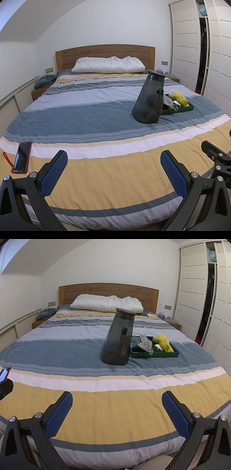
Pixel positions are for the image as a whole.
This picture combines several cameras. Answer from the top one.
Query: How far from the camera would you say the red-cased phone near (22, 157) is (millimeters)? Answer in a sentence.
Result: The red-cased phone near (22, 157) is at a depth of 310 mm.
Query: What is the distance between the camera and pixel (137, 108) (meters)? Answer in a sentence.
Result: The z-distance from the camera to pixel (137, 108) is 0.535 m.
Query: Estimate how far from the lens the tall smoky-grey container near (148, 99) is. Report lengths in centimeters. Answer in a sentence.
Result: The distance between the lens and the tall smoky-grey container near (148, 99) is 48.0 cm.
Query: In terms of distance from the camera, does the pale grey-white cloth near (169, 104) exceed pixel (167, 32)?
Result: No
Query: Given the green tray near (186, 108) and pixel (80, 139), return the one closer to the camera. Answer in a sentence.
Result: When the green tray near (186, 108) and pixel (80, 139) are compared by distance to the camera, the closer is pixel (80, 139).
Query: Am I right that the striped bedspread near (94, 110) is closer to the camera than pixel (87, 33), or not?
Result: Yes
